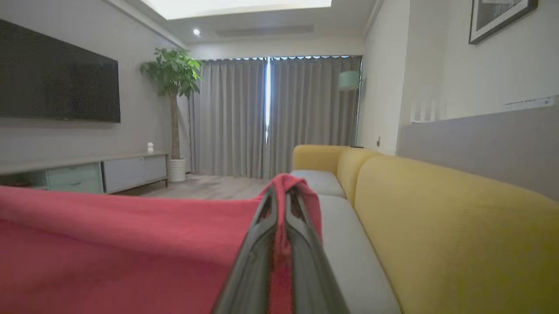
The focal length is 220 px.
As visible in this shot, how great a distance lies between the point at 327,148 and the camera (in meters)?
2.776

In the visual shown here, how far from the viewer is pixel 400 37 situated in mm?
1678

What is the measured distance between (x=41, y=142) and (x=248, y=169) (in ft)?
8.459

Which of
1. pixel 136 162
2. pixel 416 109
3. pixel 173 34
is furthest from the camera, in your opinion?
pixel 173 34

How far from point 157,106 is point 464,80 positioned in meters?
3.503

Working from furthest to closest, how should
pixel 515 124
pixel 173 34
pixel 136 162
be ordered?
pixel 173 34
pixel 136 162
pixel 515 124

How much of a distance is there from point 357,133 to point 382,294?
300.1 cm

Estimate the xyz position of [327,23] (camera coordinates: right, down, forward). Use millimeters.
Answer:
(661, -2094, 2934)

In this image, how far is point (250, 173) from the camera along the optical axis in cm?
386.6

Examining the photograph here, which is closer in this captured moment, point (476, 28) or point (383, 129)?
point (476, 28)

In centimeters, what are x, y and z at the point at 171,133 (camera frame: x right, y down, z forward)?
(-174.3, -67.4, 346.4)

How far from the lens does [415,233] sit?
0.604 metres

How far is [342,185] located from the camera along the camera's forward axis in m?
2.014

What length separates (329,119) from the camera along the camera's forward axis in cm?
350.3

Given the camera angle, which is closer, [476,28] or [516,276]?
[516,276]

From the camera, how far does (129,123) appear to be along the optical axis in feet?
8.854

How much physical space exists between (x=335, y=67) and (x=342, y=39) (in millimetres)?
402

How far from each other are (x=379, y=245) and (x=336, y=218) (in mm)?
286

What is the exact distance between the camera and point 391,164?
1036 millimetres

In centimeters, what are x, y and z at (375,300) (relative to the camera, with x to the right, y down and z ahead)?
(26.7, 35.0, 59.0)

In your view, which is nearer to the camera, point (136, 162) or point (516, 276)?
point (516, 276)

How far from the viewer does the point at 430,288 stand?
509 mm

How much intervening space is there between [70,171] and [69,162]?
0.088 meters
